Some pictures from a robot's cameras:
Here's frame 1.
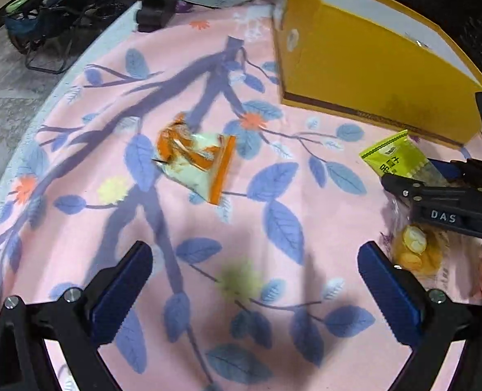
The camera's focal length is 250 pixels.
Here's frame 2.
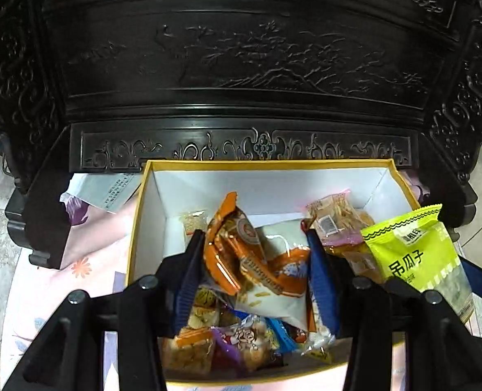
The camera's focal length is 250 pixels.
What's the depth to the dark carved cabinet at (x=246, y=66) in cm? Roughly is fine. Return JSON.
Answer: {"answer_cm": 29}
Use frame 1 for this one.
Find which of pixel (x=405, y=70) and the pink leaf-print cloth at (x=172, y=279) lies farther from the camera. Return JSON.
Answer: {"answer": "pixel (x=405, y=70)"}
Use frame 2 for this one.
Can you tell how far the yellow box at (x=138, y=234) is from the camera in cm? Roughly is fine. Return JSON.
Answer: {"answer_cm": 23}
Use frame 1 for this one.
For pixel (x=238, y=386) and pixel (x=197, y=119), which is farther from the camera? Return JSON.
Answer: {"answer": "pixel (x=197, y=119)"}
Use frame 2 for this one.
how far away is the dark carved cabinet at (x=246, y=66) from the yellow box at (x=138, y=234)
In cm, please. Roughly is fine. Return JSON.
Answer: {"answer_cm": 24}
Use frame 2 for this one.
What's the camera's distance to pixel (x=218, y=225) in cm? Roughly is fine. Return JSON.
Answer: {"answer_cm": 12}
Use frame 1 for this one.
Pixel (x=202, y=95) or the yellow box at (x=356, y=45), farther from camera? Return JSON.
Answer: {"answer": "pixel (x=202, y=95)"}
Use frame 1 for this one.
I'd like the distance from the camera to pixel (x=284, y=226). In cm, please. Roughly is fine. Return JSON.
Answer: {"answer_cm": 19}
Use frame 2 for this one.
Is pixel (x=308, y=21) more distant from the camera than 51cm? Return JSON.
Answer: {"answer": false}
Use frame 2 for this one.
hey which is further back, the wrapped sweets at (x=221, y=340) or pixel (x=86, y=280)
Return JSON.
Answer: {"answer": "pixel (x=86, y=280)"}
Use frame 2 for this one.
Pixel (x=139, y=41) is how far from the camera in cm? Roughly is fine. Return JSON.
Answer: {"answer_cm": 25}
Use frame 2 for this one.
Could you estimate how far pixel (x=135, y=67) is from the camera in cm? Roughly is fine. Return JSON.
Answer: {"answer_cm": 28}
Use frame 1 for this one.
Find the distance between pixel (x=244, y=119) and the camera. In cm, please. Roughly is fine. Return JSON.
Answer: {"answer_cm": 24}
